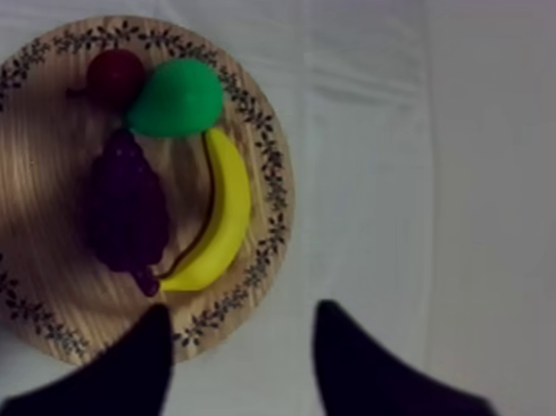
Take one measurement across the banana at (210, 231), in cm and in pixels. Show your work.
Actual span: about 12.1 cm
Opposite edges: (192, 290), (236, 149)
Span in the image = sqrt((236 - 192)^2 + (290 - 149)^2) = 148 px
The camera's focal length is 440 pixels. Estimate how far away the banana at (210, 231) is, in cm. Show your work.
Depth = focal length * actual span / span in the image = 440 * 12.1 / 148 = 36.0 cm
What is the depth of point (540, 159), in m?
0.436
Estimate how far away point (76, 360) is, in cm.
31.2
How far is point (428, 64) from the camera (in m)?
0.512
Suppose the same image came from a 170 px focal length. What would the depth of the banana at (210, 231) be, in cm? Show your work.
Depth = focal length * actual span / span in the image = 170 * 12.1 / 148 = 13.9 cm
